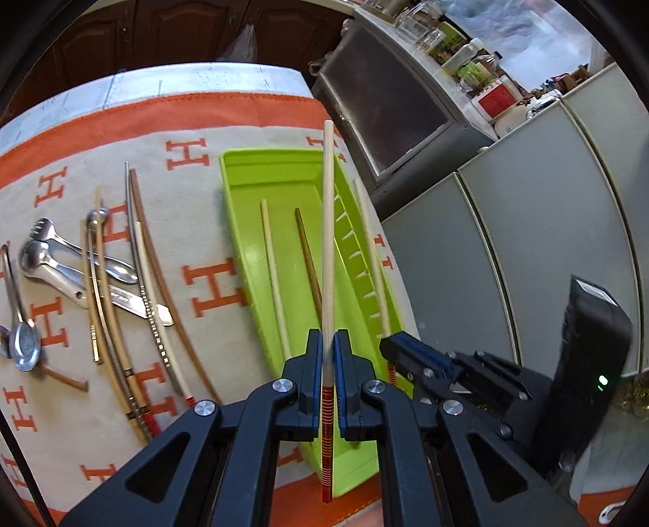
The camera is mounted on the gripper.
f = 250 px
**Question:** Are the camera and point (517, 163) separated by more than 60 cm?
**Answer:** nope

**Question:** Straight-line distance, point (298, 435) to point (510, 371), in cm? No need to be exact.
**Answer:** approximately 15 cm

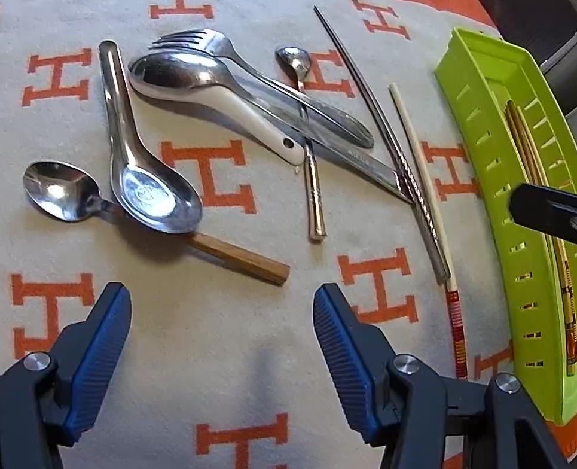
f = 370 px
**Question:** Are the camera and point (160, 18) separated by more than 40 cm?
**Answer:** nope

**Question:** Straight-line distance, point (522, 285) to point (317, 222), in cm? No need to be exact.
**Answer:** approximately 15 cm

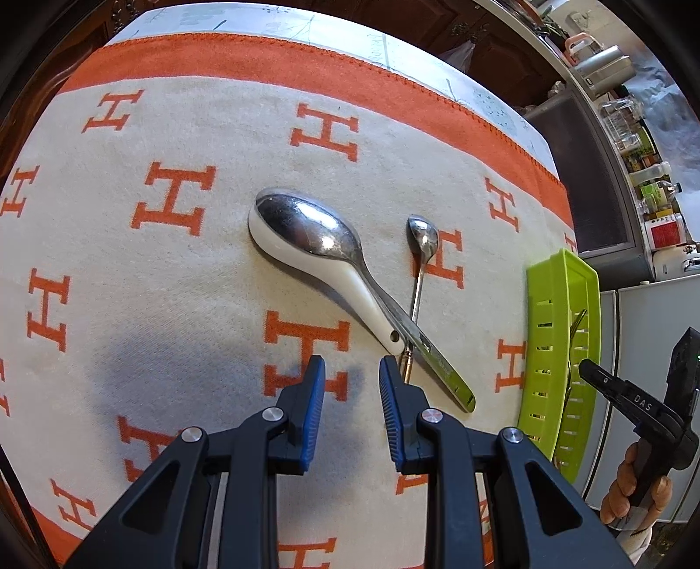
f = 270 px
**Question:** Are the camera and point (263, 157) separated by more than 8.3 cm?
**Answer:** yep

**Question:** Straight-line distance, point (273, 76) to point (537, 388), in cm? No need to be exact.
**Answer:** approximately 33 cm

